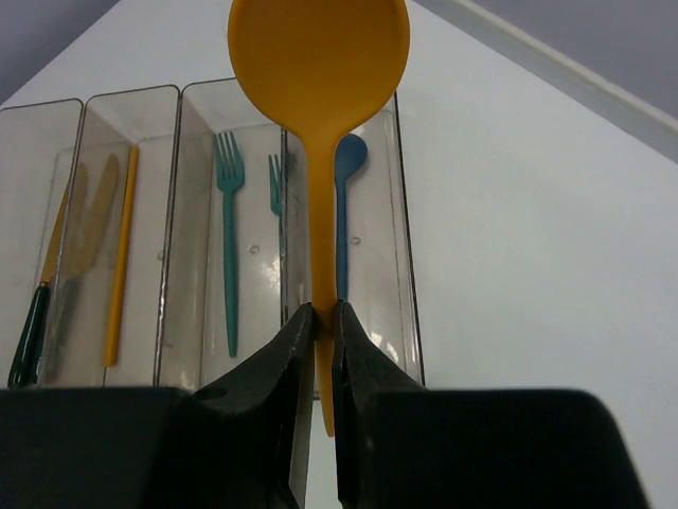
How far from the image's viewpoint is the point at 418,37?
1.194 feet

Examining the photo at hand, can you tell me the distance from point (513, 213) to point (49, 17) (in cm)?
48.1

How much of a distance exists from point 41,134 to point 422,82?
0.33 meters

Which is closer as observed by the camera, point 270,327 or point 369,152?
point 270,327

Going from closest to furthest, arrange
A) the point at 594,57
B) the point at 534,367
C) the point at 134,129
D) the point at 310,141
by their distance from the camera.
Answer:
the point at 310,141, the point at 534,367, the point at 594,57, the point at 134,129

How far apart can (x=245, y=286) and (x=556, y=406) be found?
0.30 meters

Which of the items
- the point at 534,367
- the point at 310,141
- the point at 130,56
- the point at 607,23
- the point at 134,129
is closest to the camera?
the point at 310,141

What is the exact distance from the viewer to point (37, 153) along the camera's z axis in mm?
360

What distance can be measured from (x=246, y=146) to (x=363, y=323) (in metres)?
0.18

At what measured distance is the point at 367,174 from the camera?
0.33 meters

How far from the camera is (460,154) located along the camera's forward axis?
1.071 feet

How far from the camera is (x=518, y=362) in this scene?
0.28 metres

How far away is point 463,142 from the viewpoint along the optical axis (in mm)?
329

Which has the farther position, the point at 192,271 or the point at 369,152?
the point at 369,152

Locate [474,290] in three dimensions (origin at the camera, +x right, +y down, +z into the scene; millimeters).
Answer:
(94, 23, 294)

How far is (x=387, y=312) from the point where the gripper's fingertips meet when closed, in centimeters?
15.4

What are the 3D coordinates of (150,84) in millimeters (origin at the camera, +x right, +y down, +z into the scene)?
(-178, -162, 390)

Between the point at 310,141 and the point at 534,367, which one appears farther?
the point at 534,367

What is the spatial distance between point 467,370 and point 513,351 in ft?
0.11

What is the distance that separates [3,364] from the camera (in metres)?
0.32

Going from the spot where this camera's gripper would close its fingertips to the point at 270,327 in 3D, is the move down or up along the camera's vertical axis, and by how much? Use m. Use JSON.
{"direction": "down", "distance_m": 0.032}

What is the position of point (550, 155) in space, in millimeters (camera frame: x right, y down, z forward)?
(159, -78, 316)

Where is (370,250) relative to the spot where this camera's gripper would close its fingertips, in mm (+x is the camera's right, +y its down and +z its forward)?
(27, -24, 163)

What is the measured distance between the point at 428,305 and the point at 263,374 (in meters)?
0.23

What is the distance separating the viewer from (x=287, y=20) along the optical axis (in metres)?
0.10

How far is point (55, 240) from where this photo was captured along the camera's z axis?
0.35 m

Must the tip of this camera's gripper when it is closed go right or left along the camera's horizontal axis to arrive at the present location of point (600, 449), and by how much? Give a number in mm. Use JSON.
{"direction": "right", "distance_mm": 25}
